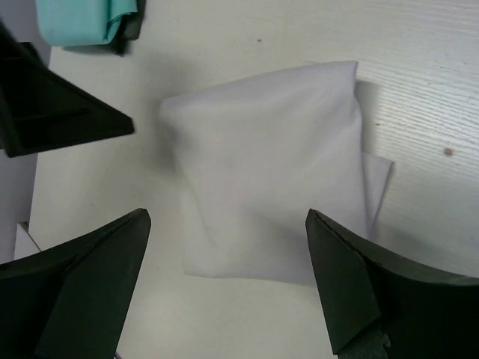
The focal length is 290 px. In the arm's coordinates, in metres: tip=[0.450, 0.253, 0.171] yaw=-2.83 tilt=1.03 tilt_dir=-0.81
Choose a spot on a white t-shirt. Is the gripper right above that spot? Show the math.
White t-shirt: pixel (269, 188)
Where the gripper would land: (316, 203)
Error right in the picture ≈ -0.040 m
Error up in the picture ≈ 0.013 m
Picture right, in the arm's axes = (cos(yaw), sin(yaw)) = (cos(-2.83), sin(-2.83)) = (-0.952, -0.307)
Picture up, in the arm's axes = (-sin(yaw), cos(yaw)) = (0.307, -0.952)
Move = error right × picture right + error up × picture up = -0.040 × (-0.952, -0.307) + 0.013 × (0.307, -0.952) = (0.042, 0.000) m
New position = tip + move = (0.450, 0.253) + (0.042, 0.000) = (0.492, 0.253) m
Distance to move = √(0.042² + 0.000²) = 0.042 m
Lined up (within 0.02 m)? 0.042 ≥ 0.02, so no
